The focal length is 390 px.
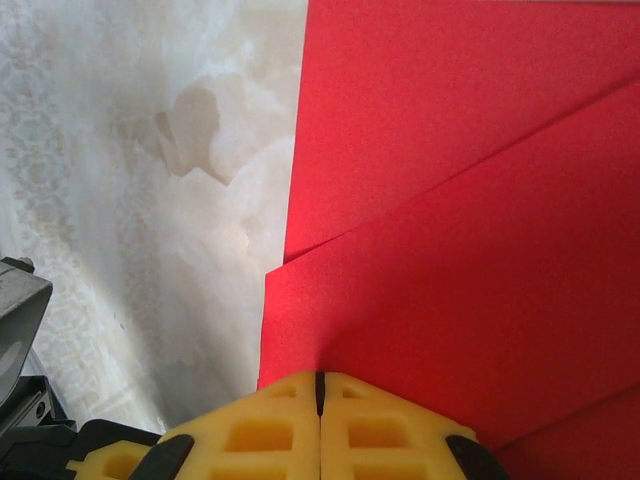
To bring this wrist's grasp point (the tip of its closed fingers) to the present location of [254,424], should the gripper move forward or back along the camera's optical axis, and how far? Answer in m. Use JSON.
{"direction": "back", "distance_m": 0.023}

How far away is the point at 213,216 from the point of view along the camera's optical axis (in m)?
0.12

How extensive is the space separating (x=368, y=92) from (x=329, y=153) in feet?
0.05

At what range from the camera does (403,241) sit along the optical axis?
0.07m

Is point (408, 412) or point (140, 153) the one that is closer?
point (408, 412)

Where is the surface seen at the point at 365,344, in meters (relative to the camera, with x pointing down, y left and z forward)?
(0.020, -0.009, 0.080)

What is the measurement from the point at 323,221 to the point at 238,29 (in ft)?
0.17

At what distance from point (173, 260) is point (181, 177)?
0.03 m

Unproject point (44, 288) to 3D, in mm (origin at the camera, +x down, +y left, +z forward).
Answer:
(12, 74, 104)

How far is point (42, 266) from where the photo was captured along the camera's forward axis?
33.0 centimetres

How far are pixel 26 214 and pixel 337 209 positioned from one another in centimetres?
36.3

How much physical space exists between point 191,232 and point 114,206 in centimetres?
7.1

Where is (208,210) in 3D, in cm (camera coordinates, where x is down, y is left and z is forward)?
(-1.0, 3.4, 11.9)

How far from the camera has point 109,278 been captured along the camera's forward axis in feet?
0.66

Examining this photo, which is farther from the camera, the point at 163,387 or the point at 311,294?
the point at 163,387

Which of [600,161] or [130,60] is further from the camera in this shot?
[130,60]

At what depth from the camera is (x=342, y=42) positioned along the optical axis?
7.3 centimetres

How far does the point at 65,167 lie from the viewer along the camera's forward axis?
221 millimetres

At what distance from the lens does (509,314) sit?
60mm

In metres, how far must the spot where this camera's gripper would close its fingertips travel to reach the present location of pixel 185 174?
0.08

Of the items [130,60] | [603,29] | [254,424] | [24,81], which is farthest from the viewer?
[24,81]

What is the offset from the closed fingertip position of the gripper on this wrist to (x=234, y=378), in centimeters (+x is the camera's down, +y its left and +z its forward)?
(0.9, 2.9, 3.5)

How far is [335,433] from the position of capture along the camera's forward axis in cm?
6.4

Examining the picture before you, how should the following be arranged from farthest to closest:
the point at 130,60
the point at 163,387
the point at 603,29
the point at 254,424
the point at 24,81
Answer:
the point at 24,81, the point at 163,387, the point at 130,60, the point at 254,424, the point at 603,29

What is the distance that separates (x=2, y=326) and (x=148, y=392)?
115mm

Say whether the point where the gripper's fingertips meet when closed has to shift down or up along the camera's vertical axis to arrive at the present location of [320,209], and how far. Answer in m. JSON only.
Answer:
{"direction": "up", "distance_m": 0.043}

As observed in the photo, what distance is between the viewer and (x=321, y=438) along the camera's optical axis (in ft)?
0.21
